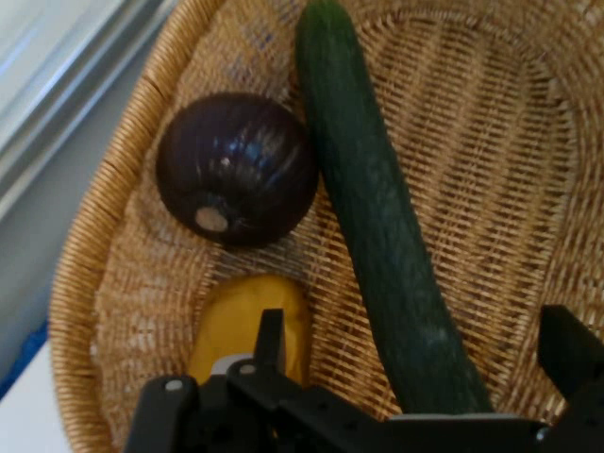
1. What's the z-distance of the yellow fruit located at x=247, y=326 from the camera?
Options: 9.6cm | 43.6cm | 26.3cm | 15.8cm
26.3cm
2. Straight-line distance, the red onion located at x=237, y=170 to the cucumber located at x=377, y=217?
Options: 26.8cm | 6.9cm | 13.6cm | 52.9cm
6.9cm
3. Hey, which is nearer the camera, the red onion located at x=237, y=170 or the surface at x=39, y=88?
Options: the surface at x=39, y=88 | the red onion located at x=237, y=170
the red onion located at x=237, y=170
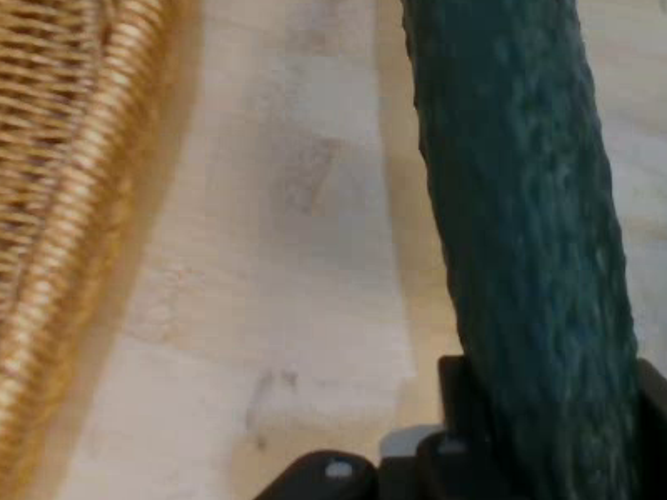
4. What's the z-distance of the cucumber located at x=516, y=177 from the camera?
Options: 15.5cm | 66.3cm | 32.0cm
15.5cm
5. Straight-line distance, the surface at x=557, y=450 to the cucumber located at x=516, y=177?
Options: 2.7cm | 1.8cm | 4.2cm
4.2cm
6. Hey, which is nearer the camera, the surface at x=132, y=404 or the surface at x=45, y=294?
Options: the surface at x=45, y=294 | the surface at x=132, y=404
the surface at x=45, y=294
